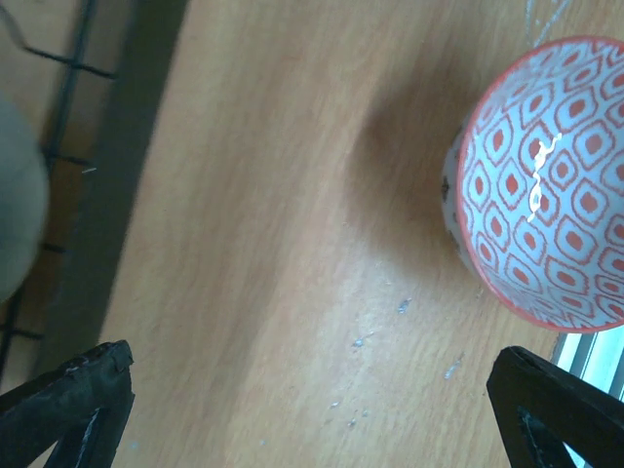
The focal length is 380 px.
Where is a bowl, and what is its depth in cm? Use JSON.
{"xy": [533, 173], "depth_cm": 19.8}
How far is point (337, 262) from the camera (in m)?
0.192
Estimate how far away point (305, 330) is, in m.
0.190
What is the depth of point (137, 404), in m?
0.178
